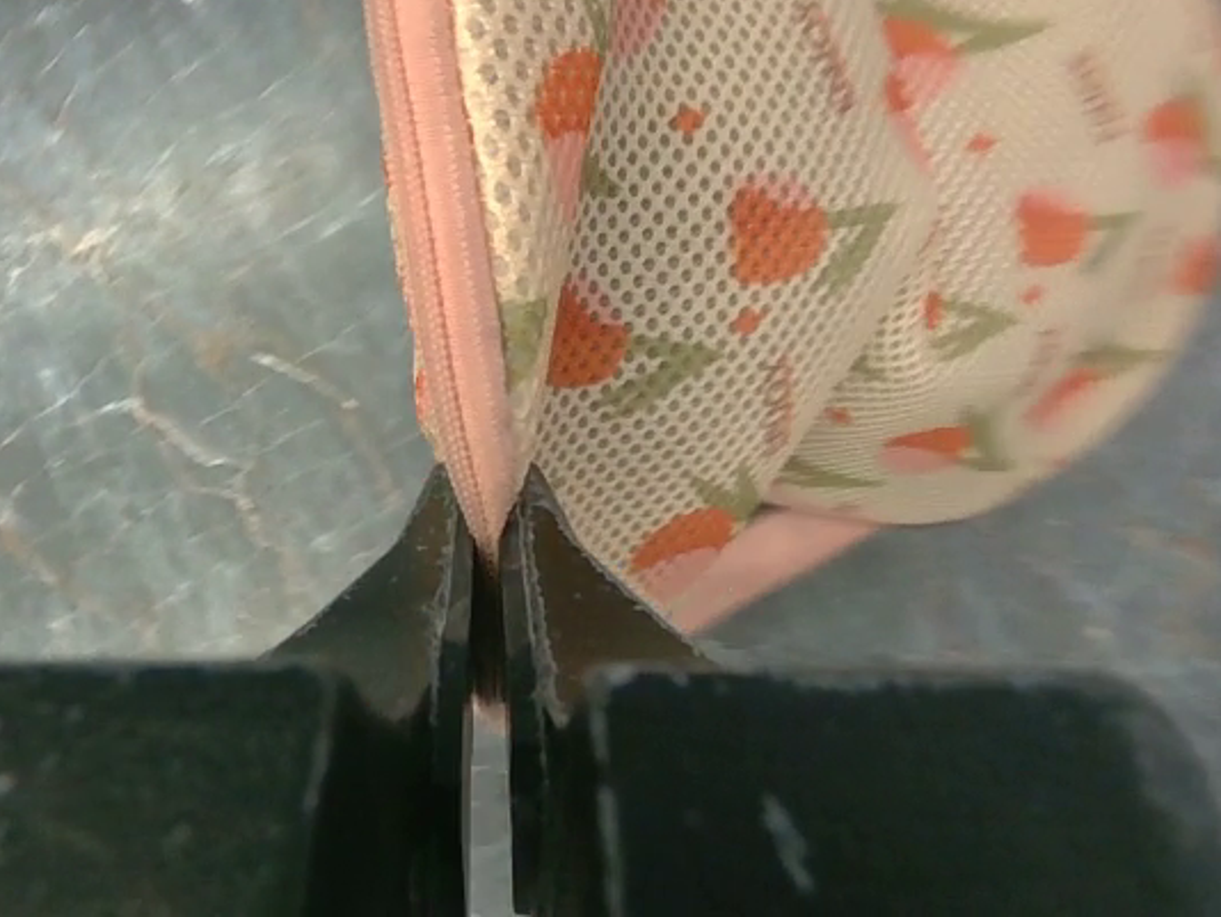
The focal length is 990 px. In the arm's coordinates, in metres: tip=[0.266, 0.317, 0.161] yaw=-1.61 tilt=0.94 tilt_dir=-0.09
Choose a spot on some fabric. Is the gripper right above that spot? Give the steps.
Fabric: at (860, 104)
Going straight down, the gripper lands at: (459, 450)
Error right in the picture ≈ 0.070 m
Error up in the picture ≈ 0.068 m
Picture right, in the arm's axes = (cos(yaw), sin(yaw)) = (cos(-1.61), sin(-1.61)) = (-0.039, -0.999)
Picture up, in the arm's axes = (-sin(yaw), cos(yaw)) = (0.999, -0.039)
Move = error right * picture right + error up * picture up = 0.070 * (-0.039, -0.999) + 0.068 * (0.999, -0.039) = (0.065, -0.073) m
New position = tip + move = (0.266, 0.317) + (0.065, -0.073) = (0.331, 0.244) m
Distance to move = sqrt(0.065^2 + (-0.073)^2) = 0.098 m
Lined up (within 0.02 m)? 0.098 >= 0.02, so no
